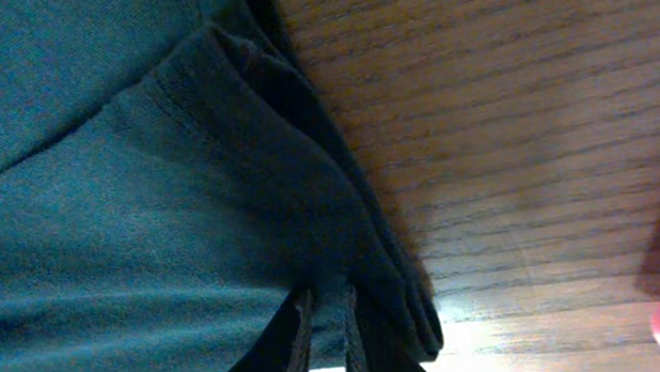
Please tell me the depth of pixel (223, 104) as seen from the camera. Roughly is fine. About 8cm.
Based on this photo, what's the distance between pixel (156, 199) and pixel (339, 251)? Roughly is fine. Somewhere around 5cm.
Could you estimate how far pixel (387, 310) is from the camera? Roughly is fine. Its depth is about 9cm.
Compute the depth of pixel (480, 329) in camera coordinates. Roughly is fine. Maybe 10cm.
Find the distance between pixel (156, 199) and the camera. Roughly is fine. Depth: 9cm.
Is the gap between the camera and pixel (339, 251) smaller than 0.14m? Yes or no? yes
